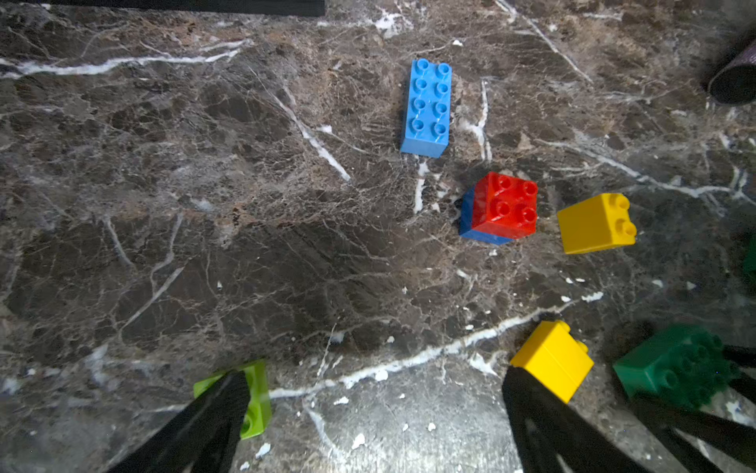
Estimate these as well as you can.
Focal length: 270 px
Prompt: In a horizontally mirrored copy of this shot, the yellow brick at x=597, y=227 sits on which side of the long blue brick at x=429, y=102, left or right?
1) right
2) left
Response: 2

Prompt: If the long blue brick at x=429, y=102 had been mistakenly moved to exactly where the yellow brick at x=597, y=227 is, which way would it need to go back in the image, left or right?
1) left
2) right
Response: 1

